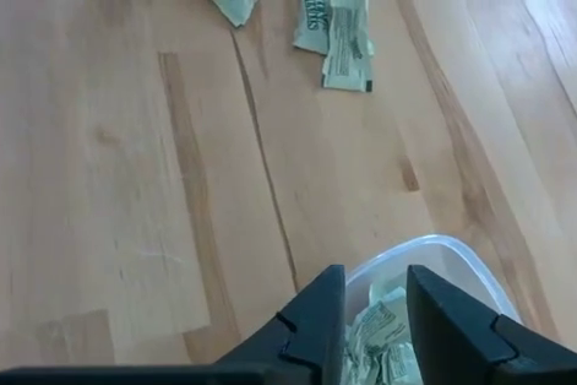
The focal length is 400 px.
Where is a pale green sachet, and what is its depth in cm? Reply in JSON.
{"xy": [347, 74], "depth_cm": 24.9}
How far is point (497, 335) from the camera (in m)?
0.07
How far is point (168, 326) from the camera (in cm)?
18.8
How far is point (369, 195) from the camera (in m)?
0.23
